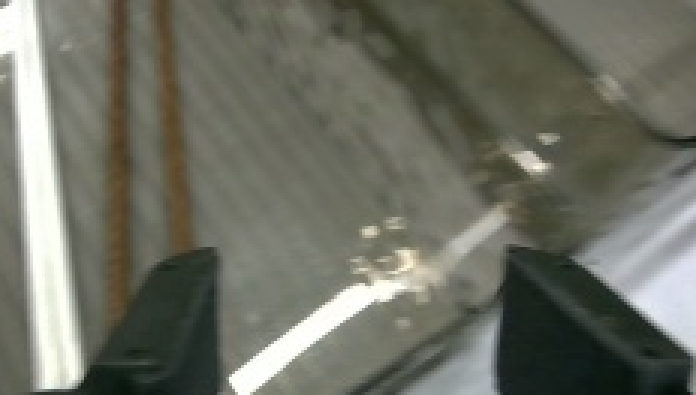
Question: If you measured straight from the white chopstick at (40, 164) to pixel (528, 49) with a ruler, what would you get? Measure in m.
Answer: 0.173 metres

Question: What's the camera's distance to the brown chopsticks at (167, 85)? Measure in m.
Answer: 0.261 metres

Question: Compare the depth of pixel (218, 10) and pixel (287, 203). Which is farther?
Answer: pixel (218, 10)

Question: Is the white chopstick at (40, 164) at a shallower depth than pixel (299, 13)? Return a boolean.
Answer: true

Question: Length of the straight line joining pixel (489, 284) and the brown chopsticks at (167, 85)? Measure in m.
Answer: 0.146 metres

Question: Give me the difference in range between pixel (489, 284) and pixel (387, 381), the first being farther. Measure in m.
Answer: 0.092 metres

